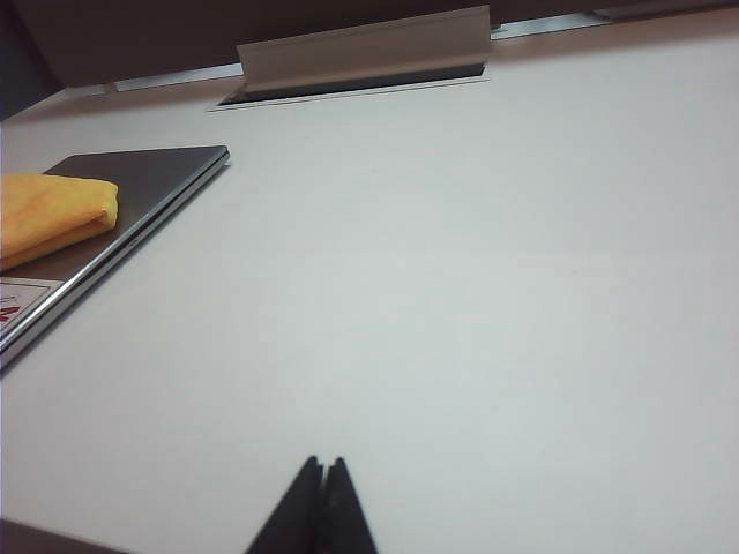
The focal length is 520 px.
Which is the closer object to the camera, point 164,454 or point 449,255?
point 164,454

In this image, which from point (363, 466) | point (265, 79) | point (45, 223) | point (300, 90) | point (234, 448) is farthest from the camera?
point (265, 79)

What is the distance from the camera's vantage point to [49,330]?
1.223 feet

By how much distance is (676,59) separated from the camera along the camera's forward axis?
0.545 m

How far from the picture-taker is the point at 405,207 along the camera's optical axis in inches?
16.27

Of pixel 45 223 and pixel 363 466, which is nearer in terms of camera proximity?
pixel 363 466

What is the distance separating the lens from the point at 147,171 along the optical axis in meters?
0.538

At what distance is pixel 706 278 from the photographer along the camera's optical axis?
0.285m

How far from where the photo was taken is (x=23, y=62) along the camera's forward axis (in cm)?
94.8

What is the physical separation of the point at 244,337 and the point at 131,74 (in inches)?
31.14

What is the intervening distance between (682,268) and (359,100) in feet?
1.491

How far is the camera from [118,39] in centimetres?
87.4

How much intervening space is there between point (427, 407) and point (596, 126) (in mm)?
326

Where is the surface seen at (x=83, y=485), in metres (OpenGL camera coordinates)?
(-0.143, -0.103, -0.258)

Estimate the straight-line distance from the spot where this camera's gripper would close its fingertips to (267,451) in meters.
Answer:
0.169

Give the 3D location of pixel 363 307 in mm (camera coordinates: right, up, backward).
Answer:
(-8, -20, -324)

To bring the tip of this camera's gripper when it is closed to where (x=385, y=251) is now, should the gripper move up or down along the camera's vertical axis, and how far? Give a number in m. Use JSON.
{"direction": "up", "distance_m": 0.054}

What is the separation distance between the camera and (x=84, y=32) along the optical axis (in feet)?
2.895

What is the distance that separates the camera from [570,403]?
240mm

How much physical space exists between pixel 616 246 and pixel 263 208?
28.5cm

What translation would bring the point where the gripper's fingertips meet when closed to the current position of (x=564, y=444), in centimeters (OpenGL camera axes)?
(8.9, -3.5, -12.9)

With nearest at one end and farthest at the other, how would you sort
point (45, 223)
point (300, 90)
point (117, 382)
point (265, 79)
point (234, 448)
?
point (234, 448) < point (117, 382) < point (45, 223) < point (300, 90) < point (265, 79)

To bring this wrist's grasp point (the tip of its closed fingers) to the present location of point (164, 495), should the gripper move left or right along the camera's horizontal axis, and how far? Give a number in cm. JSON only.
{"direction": "left", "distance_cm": 8.9}

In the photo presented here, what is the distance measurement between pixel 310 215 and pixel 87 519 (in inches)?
10.39

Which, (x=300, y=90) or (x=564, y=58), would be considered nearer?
(x=564, y=58)

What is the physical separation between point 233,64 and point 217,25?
6.9cm

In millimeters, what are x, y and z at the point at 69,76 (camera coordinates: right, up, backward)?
(-557, 362, -959)
